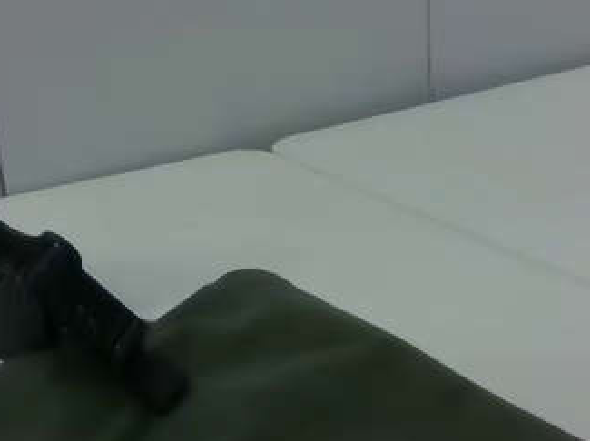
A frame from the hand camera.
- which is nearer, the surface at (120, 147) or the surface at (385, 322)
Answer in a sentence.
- Comparing the surface at (120, 147) and the surface at (385, 322), the smaller distance from the camera belongs to the surface at (385, 322).
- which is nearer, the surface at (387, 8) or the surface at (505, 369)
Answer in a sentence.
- Comparing the surface at (387, 8) and the surface at (505, 369), the smaller distance from the camera belongs to the surface at (505, 369).
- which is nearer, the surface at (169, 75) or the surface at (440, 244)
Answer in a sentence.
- Comparing the surface at (169, 75) and the surface at (440, 244), the smaller distance from the camera belongs to the surface at (440, 244).
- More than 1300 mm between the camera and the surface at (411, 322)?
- nope
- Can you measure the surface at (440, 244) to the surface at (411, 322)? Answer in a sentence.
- Taking depth into account, the surface at (440, 244) and the surface at (411, 322) are 109 mm apart.
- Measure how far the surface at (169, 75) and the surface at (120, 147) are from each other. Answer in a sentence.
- The surface at (169, 75) and the surface at (120, 147) sit about 68 mm from each other.
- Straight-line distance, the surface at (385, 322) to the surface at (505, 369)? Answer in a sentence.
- Taking depth into account, the surface at (385, 322) and the surface at (505, 369) are 74 mm apart.
